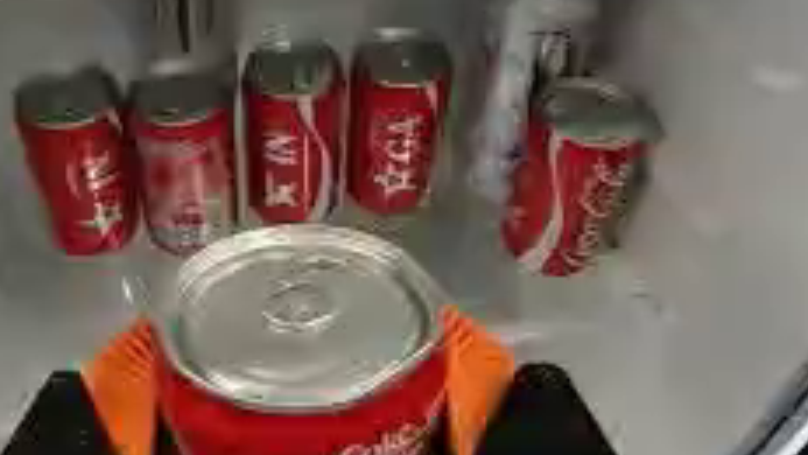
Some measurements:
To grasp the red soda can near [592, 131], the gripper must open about 6.0 centimeters.
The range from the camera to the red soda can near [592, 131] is 42.1 centimeters.
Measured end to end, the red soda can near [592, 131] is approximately 10.6 centimeters.
